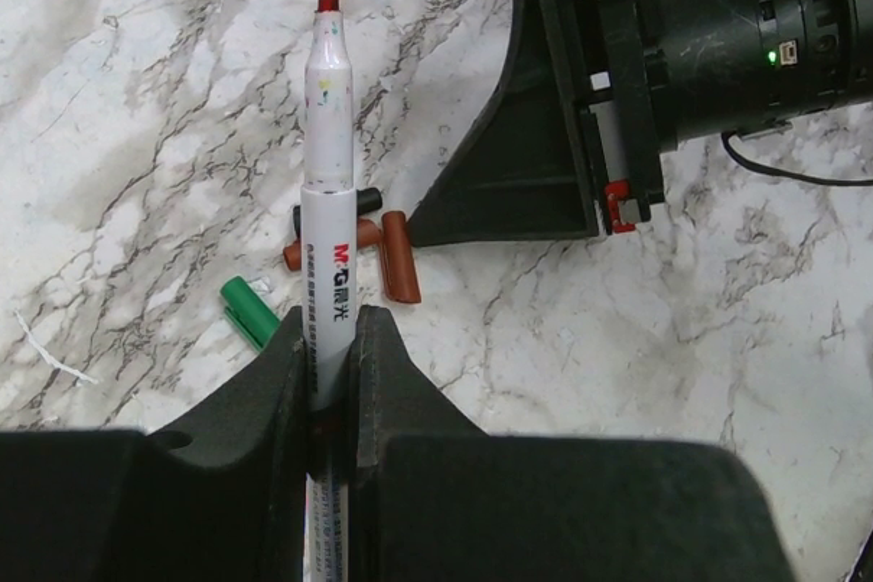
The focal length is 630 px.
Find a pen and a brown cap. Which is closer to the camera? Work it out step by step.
Pen: at (326, 192), depth ≈ 10.7 cm
Brown cap: at (400, 275), depth ≈ 26.9 cm
Comparison: 10.7 < 26.9
Closer to the camera: pen
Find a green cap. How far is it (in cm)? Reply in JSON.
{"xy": [254, 321], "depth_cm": 25.0}
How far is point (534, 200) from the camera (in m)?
0.25
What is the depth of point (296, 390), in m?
0.09
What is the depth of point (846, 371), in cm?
31.2
